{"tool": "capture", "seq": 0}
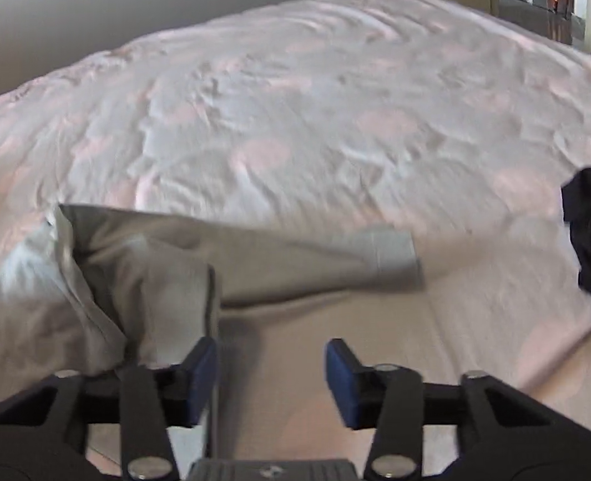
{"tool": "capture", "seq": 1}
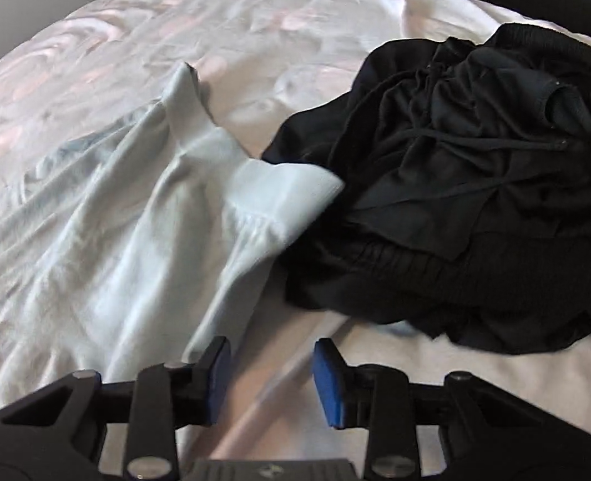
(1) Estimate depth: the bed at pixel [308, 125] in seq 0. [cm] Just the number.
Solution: 48.1
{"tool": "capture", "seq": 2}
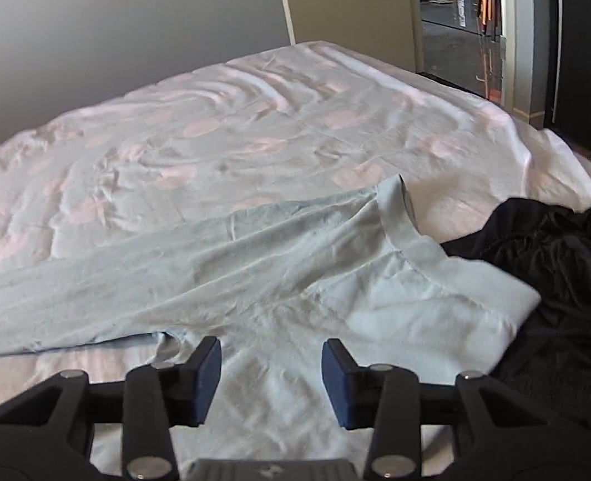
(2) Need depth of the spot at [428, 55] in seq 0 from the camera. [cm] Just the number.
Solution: 60.5
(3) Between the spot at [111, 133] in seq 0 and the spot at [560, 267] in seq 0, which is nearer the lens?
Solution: spot at [560, 267] in seq 0
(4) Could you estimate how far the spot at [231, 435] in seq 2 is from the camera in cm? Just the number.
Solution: 29.7
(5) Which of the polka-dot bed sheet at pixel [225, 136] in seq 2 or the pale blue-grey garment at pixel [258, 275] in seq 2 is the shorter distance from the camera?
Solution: pale blue-grey garment
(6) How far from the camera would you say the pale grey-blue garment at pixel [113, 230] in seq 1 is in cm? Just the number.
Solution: 27.3
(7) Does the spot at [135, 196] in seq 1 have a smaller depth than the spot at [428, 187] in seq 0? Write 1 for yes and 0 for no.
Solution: 1
